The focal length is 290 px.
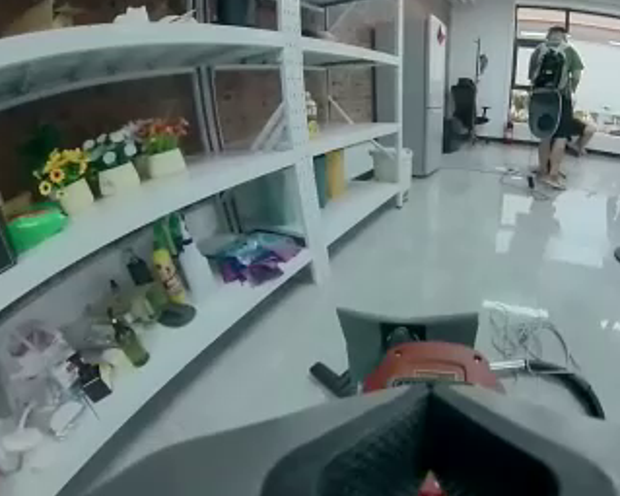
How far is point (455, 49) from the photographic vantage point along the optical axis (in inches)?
158.79

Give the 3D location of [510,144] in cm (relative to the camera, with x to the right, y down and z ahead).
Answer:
(325.8, -185.6, 401.5)

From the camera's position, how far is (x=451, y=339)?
0.457m

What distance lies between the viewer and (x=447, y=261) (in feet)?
4.304

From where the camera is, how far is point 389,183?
195.6 centimetres

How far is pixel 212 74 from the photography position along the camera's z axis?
1.362m

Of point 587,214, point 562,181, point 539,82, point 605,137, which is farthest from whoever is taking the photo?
point 605,137

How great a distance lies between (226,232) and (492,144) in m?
4.472

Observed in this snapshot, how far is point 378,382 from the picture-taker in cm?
36.5

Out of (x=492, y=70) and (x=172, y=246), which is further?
(x=492, y=70)

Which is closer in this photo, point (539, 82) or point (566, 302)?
point (566, 302)

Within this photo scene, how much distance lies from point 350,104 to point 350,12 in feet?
2.542

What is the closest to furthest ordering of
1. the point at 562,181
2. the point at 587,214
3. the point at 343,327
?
the point at 343,327 < the point at 587,214 < the point at 562,181

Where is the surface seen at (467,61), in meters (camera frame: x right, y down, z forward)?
(2.388, -3.275, 3.982)

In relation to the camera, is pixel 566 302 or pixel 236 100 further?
pixel 236 100

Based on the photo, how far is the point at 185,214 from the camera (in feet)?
4.888

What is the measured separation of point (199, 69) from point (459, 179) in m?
2.270

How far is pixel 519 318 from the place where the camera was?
34.07 inches

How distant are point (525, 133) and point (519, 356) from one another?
4988mm

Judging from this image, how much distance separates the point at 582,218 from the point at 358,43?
2.351 metres

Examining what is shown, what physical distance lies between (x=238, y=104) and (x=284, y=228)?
739 millimetres

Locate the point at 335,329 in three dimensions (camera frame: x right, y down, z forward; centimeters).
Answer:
(8.2, 29.7, 107.1)

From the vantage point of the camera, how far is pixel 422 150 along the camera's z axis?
2499 millimetres
